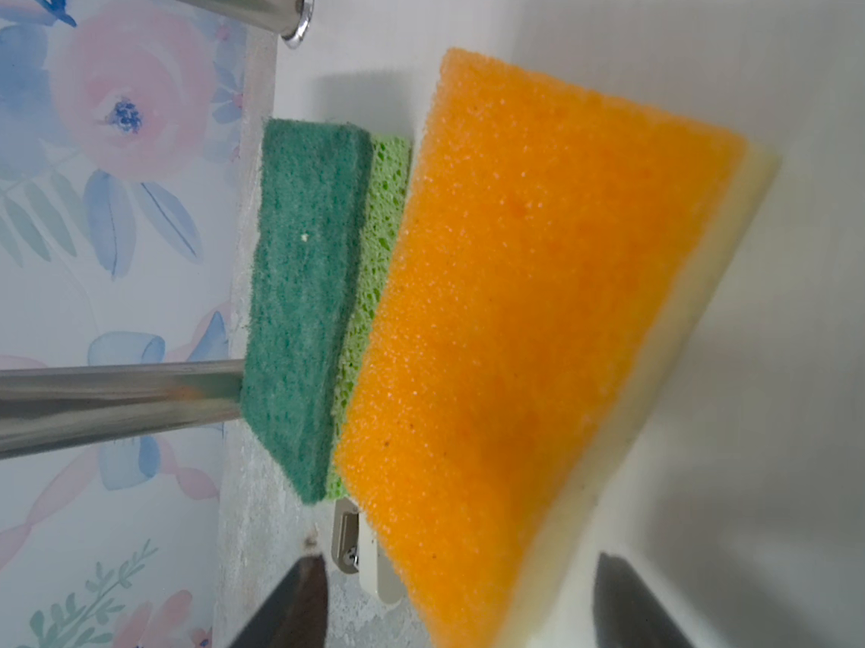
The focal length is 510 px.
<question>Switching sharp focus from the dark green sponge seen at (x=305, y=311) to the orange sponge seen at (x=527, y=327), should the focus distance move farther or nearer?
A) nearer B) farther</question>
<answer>A</answer>
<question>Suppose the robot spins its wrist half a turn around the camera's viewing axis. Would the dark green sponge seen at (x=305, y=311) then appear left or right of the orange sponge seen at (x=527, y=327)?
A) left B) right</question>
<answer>B</answer>
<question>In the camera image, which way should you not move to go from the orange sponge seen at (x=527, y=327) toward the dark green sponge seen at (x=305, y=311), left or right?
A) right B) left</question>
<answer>A</answer>
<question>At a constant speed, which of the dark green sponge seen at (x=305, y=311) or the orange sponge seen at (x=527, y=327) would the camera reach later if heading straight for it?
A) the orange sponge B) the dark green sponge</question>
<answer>B</answer>
